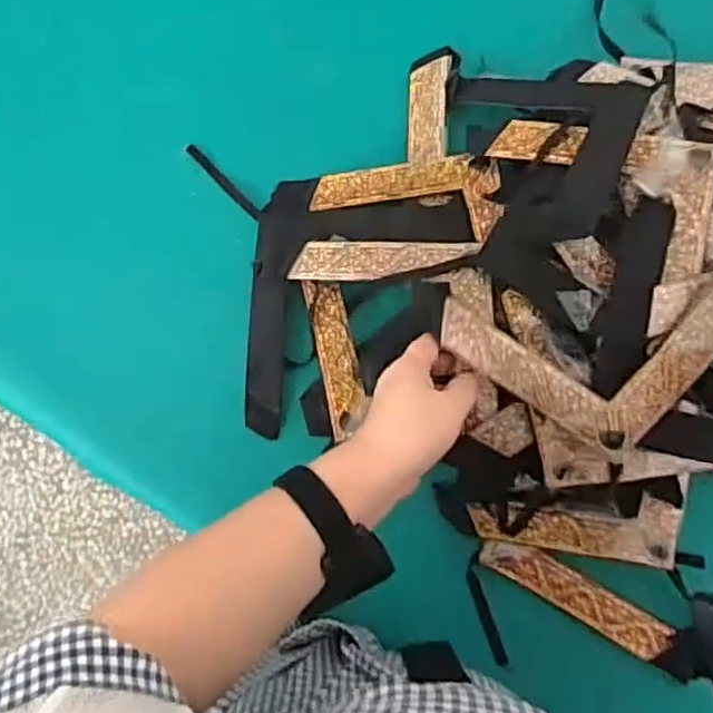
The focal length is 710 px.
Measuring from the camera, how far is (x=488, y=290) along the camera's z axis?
0.53 meters

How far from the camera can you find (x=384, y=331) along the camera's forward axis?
552 mm

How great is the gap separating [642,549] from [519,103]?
1.131 feet

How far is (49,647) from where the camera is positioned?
29.6cm

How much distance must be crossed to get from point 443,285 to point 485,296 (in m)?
0.03

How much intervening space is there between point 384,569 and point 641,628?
8.06 inches

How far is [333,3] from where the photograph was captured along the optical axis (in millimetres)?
600

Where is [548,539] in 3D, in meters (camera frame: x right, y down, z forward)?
(0.134, 0.128, 0.551)

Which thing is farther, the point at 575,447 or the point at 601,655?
the point at 601,655

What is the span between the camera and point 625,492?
1.822ft

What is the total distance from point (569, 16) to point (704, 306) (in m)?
0.29

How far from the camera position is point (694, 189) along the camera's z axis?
0.49 m

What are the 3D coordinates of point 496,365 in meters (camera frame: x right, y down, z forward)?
(0.092, 0.004, 0.499)

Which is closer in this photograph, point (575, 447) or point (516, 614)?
point (575, 447)

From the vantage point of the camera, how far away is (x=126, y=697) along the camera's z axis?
0.29 m

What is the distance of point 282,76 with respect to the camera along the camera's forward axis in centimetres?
59.5

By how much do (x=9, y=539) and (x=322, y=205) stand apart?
990mm

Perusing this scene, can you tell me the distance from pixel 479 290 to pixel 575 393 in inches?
3.76

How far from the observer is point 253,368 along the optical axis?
0.56 meters

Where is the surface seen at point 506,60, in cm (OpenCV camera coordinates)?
(12.4, -24.9, 58.9)
